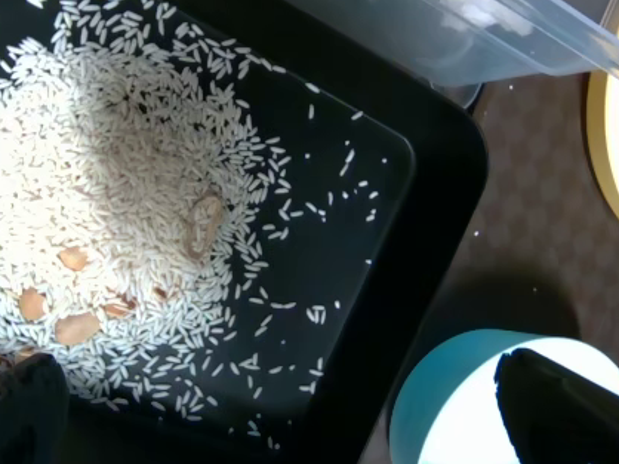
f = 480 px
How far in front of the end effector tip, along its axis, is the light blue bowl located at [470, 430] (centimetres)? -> 10.6 centimetres
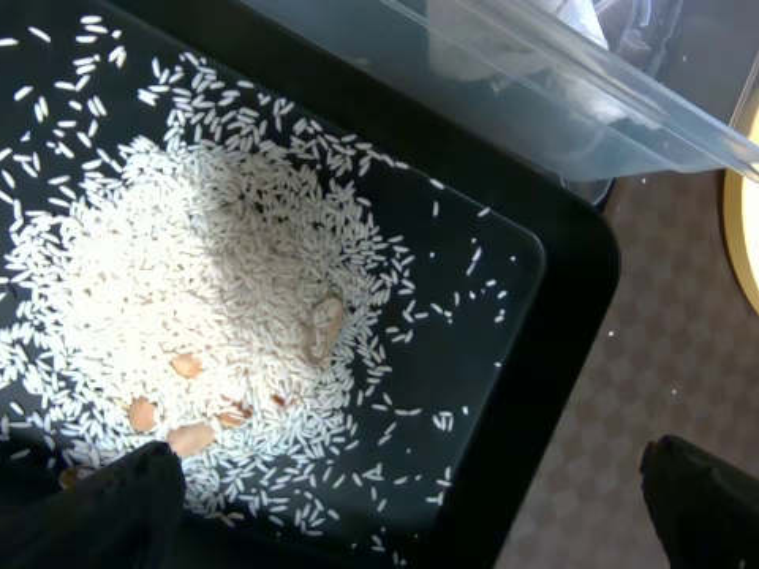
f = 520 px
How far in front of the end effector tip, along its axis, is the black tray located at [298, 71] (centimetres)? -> 13.2 centimetres
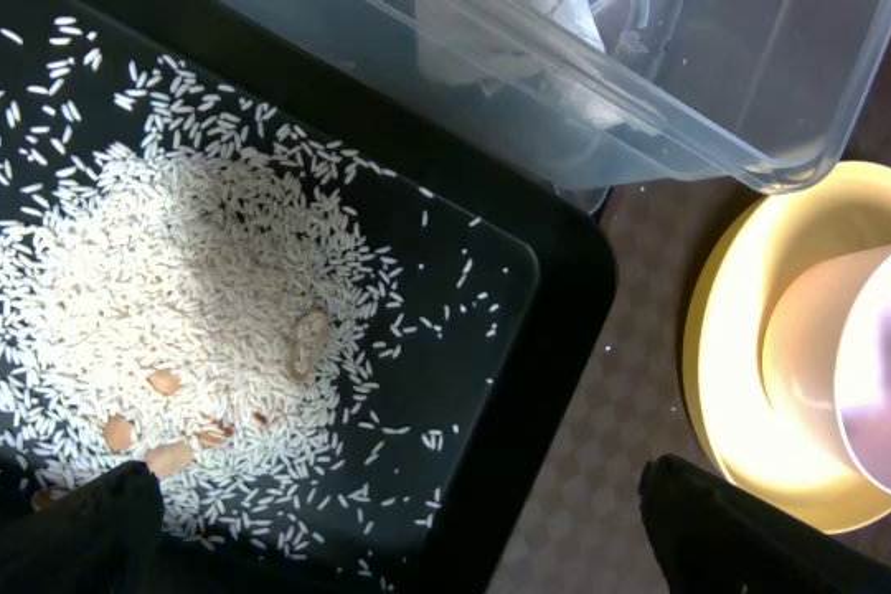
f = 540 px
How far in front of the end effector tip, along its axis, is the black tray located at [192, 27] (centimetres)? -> 13.3 centimetres
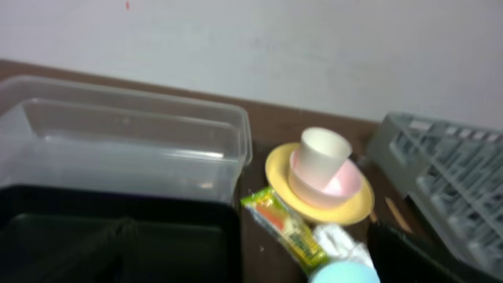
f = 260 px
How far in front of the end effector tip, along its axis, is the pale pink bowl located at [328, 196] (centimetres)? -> 22.4 centimetres
